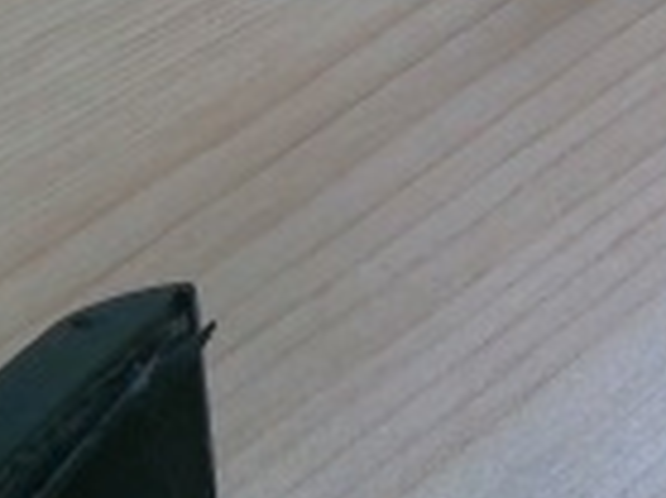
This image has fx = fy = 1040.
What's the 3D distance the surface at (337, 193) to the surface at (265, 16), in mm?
approximately 45 millimeters
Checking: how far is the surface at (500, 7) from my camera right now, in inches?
approximately 7.8 inches
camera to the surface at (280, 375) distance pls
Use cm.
approximately 16.9 centimeters
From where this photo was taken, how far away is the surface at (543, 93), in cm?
approximately 18.7 centimeters
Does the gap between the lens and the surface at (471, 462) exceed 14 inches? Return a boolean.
false
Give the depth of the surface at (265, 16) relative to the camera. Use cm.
approximately 20.8 centimeters
